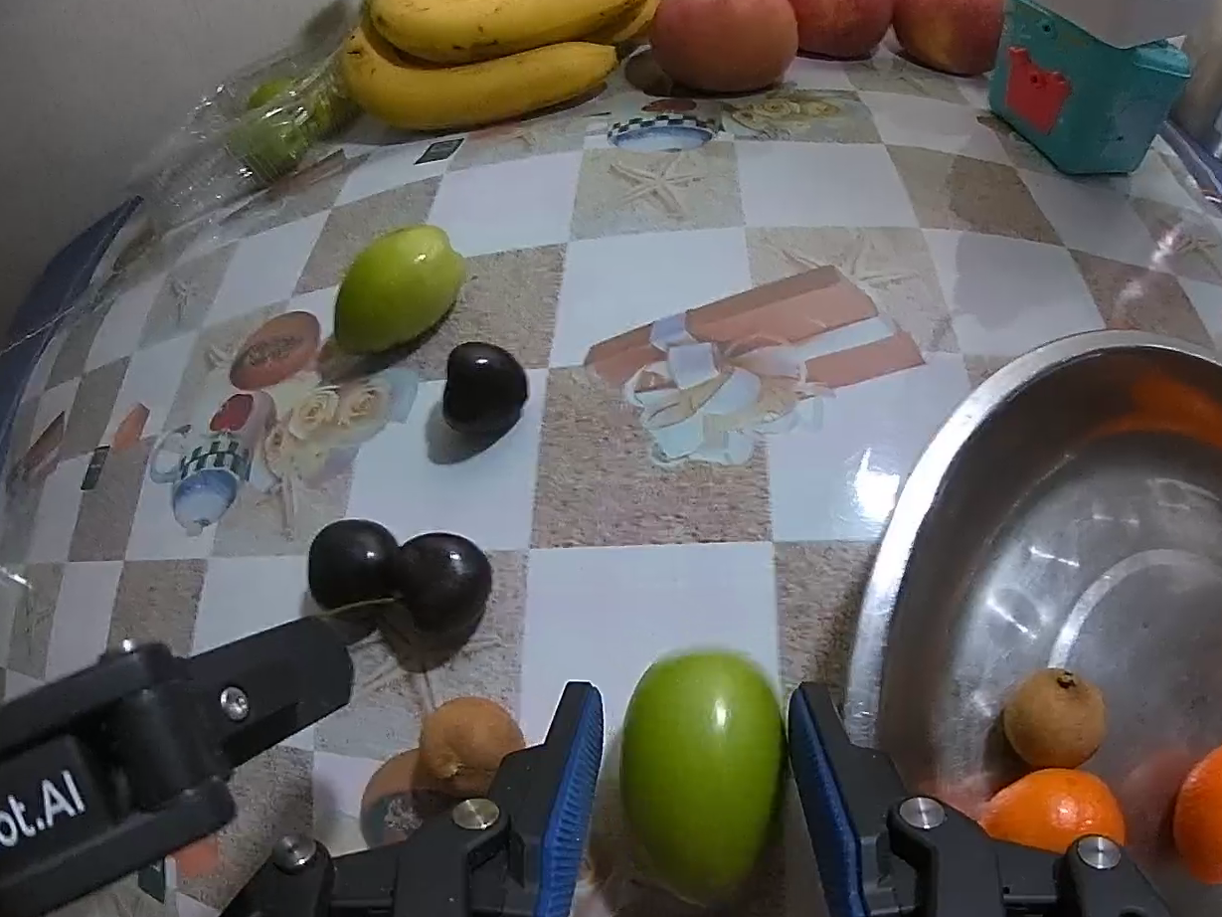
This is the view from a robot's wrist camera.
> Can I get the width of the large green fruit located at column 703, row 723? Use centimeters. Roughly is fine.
3cm wide.
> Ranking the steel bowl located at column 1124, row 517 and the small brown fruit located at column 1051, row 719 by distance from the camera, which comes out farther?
Probably the steel bowl.
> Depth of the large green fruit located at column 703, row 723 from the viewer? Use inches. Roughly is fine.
Approximately 4in.
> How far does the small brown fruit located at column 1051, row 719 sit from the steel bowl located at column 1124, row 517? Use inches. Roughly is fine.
3in
